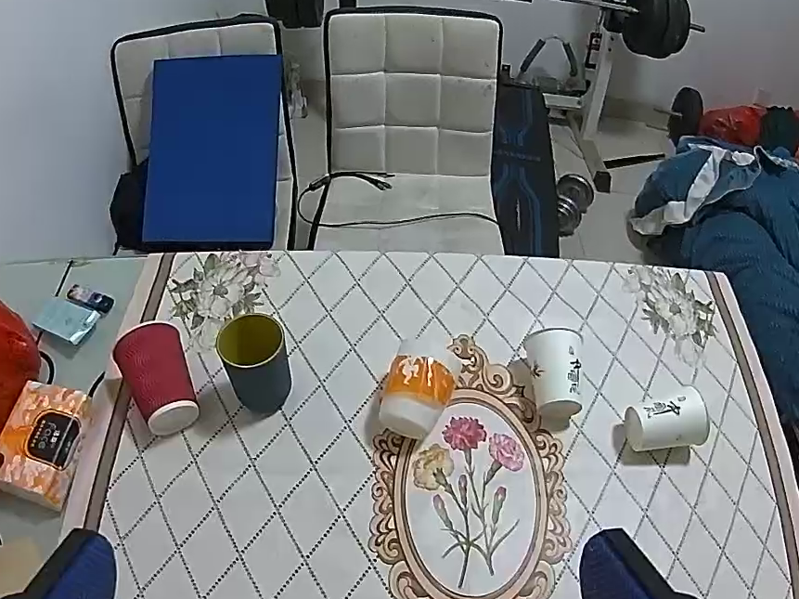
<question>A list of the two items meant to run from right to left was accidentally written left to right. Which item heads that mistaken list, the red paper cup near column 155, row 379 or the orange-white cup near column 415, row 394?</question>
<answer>the red paper cup</answer>
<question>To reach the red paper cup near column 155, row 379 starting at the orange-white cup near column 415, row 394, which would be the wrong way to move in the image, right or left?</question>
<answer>right</answer>
